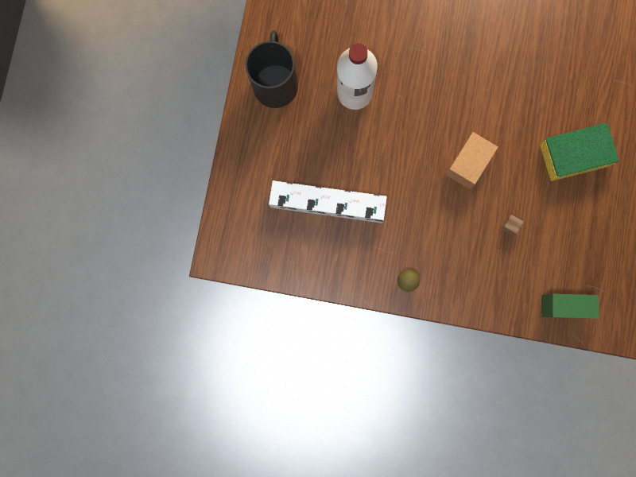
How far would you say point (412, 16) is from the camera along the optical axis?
1201 mm

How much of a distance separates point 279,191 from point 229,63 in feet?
3.905

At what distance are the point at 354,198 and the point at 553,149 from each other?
1.193 feet

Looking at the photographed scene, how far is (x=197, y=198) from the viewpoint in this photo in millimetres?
2124

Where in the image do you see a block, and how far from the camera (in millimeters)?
(570,306), 1068 millimeters

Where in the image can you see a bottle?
(356, 76)

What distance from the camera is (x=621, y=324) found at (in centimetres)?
112.1

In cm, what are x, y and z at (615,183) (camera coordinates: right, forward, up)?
(54.1, 115.2, 10.0)

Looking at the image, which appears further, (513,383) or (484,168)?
(513,383)

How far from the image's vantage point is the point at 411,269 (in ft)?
3.675

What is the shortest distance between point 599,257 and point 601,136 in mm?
216

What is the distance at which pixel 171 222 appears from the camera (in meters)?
2.117

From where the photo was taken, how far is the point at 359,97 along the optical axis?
1118 mm

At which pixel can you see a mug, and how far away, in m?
[272,71], 1.192 m

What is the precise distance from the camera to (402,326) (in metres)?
2.053

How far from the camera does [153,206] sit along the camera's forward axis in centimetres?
212.5

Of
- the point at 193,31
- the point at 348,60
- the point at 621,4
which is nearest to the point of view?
the point at 348,60

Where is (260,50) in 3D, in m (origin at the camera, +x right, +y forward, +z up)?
(-0.101, 1.114, 0.330)

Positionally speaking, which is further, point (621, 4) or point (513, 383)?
point (513, 383)

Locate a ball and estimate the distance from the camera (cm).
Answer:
(408, 281), 110.2 cm

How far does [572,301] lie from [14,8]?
203.7 cm
